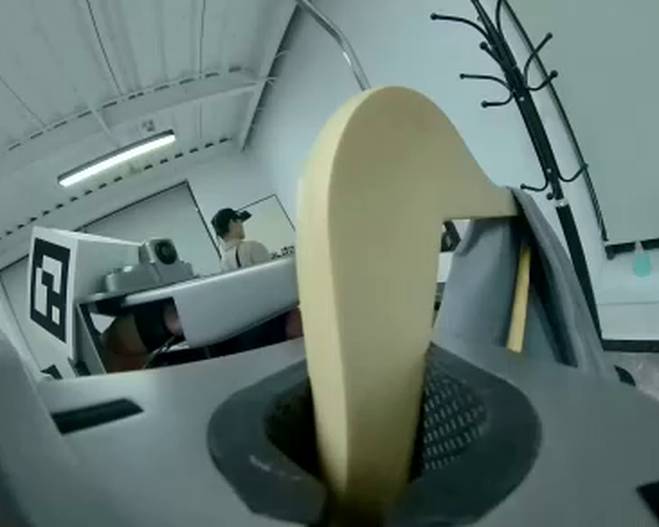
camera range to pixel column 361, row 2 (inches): 43.4
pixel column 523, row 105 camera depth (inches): 23.5
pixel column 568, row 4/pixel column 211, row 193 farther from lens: pixel column 211, row 193
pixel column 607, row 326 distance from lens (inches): 36.1
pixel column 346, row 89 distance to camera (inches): 65.9
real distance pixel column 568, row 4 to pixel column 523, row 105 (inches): 23.3
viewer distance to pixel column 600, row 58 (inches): 20.3
